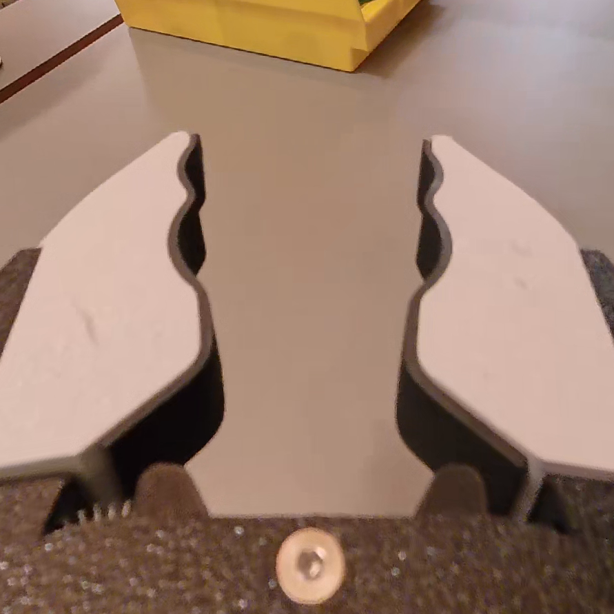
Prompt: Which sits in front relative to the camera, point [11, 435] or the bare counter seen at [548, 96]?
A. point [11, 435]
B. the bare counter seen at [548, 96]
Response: A

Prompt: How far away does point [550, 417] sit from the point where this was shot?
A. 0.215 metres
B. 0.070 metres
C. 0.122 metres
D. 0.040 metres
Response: B

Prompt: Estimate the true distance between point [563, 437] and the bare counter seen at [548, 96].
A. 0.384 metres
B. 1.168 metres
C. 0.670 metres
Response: A

